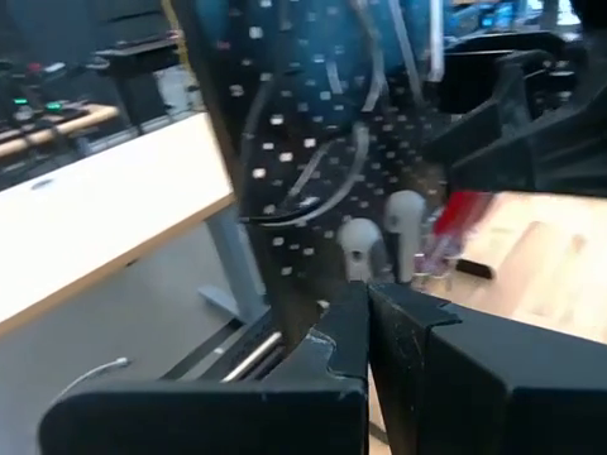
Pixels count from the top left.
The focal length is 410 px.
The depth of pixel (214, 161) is 122.5 cm.
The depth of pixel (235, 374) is 44.9 cm.
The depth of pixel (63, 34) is 235.3 cm.
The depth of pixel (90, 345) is 188.2 cm.
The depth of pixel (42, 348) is 193.0 cm.
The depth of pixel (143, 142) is 156.4 cm.
